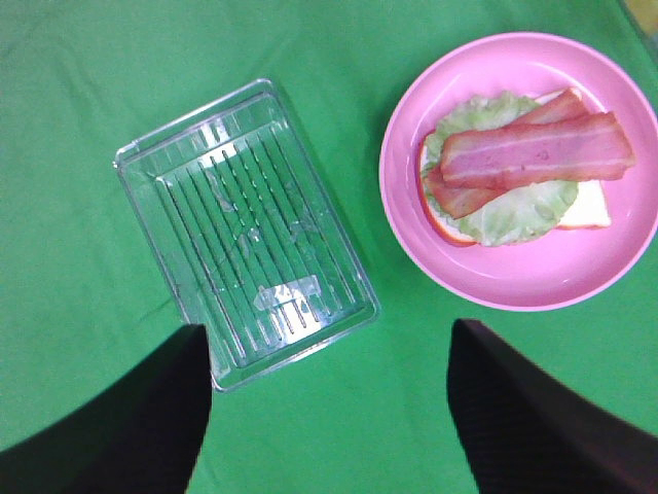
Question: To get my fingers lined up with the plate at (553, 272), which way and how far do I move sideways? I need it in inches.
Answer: My estimate is 7.1 in right.

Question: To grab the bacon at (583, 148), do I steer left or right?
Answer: right

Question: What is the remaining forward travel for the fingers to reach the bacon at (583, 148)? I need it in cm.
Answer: 26.9 cm along the approach axis.

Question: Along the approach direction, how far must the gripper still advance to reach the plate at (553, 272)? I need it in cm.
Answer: Close to 25.6 cm.

